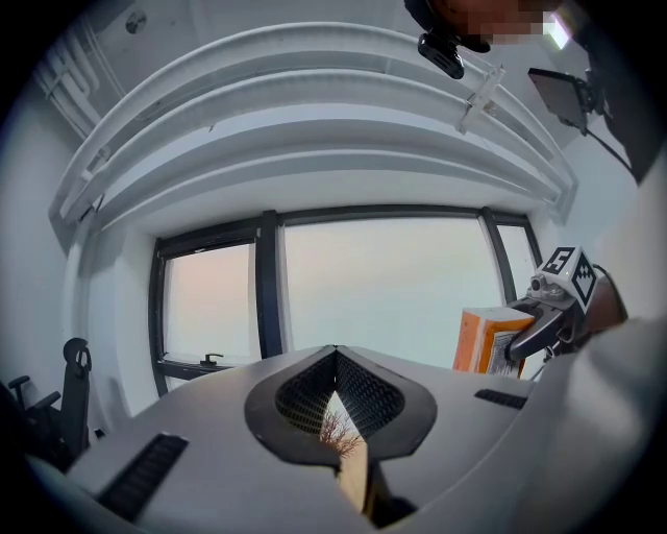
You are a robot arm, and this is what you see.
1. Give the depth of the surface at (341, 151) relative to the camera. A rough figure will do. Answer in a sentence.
Along the camera's viewing axis, the surface at (341, 151) is 691 mm out.
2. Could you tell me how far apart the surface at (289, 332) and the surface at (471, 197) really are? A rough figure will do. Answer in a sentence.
Taking depth into account, the surface at (289, 332) and the surface at (471, 197) are 1520 mm apart.
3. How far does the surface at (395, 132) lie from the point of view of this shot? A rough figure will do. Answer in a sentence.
From the viewpoint of this photo, the surface at (395, 132) is 668 mm away.
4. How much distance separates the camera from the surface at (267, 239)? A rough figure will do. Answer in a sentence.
The surface at (267, 239) is at a depth of 809 mm.
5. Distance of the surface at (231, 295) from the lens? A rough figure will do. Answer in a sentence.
The z-distance from the camera to the surface at (231, 295) is 796 mm.
